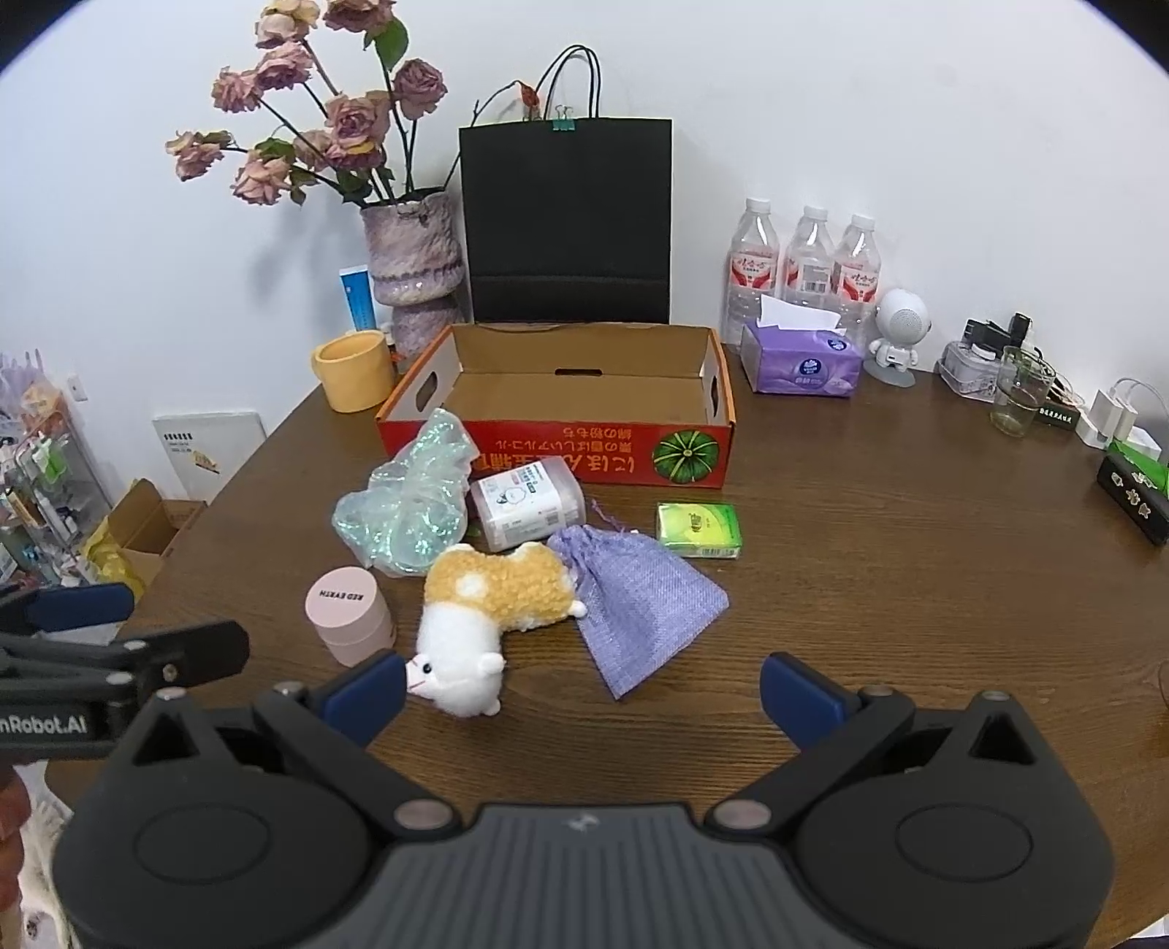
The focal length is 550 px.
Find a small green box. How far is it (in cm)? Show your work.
Location: (700, 528)
Endpoints: (655, 529), (740, 531)
Size in the image = sqrt((740 - 655)**2 + (531 - 529)**2) = 85 px
Actual size ~ 6.9 cm
Depth = focal length * actual size / size in the image = 550 * 6.9 / 85 = 44.6 cm
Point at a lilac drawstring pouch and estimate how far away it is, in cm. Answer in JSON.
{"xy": [636, 606], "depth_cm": 35.5}
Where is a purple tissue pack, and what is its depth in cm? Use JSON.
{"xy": [801, 360], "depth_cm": 58.9}
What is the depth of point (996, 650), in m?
0.342
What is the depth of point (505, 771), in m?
0.307
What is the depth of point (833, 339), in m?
0.591
